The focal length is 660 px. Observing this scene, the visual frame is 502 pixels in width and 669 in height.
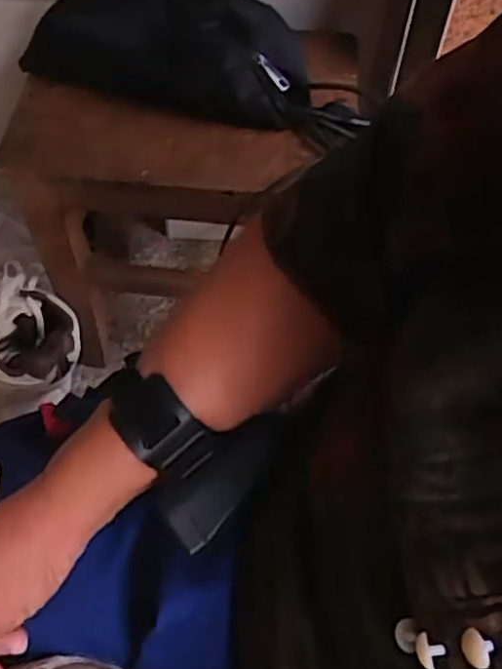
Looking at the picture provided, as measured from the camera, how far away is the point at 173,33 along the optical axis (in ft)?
2.006

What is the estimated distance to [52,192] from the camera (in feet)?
1.945

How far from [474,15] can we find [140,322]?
0.601 meters

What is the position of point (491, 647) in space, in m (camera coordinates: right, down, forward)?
(0.072, 0.093, 0.219)

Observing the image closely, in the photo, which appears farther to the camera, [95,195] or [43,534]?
[95,195]

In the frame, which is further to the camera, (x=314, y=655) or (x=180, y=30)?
(x=180, y=30)

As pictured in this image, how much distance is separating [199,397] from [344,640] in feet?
0.418

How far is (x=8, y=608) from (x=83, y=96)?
454 millimetres

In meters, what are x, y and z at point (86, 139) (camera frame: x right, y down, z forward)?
(-0.153, -0.181, 0.589)

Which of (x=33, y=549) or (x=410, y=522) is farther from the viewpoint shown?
(x=33, y=549)

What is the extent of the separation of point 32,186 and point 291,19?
336 mm

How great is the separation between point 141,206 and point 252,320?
29.3 centimetres

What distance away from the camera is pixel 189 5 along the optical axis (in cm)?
60.6

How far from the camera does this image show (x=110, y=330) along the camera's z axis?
3.221ft

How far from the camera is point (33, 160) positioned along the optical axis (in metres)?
0.589

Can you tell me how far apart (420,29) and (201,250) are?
20.61 inches

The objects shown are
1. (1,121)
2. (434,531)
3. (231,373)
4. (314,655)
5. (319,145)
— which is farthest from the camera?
(1,121)

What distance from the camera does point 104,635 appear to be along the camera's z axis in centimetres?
39.9

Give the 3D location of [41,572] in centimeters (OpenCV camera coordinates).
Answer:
(-10.6, 11.8, 34.3)

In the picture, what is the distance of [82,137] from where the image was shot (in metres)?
0.590

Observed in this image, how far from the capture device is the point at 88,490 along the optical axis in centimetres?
34.9

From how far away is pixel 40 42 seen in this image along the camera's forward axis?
604 mm

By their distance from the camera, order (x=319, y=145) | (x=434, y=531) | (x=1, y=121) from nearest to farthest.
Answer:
(x=434, y=531) → (x=319, y=145) → (x=1, y=121)
